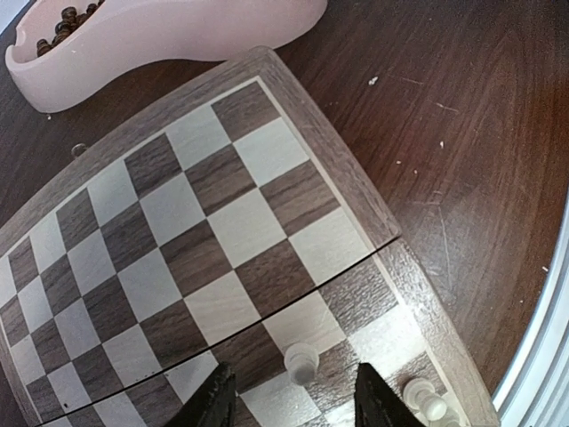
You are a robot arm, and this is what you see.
- Fingertips to the checkered wooden board at (218, 221): how far?
- 8.5 centimetres
- how far sideways is the pink double bowl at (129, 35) from the tool tip
- left 12.3 centimetres
- Tell me how much farther the gripper must advance to line up with the pink double bowl.
- 14.5 centimetres
